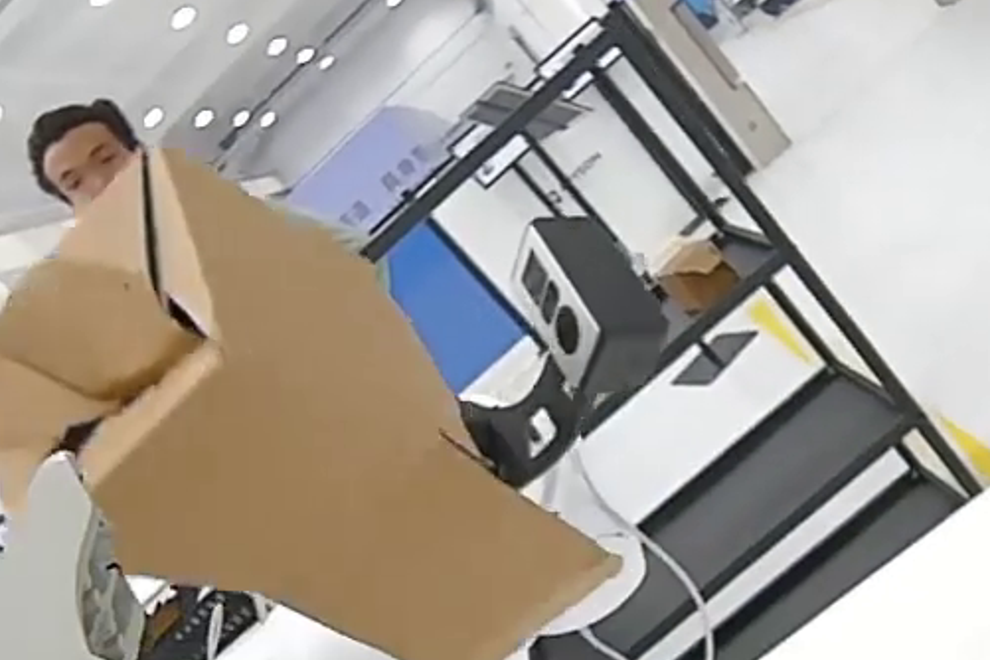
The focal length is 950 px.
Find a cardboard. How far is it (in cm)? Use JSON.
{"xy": [277, 441], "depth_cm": 23.7}
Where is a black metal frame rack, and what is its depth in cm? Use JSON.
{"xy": [848, 419], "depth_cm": 149.0}
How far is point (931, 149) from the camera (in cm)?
337.0
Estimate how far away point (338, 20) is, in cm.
626.2
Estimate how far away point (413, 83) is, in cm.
561.1
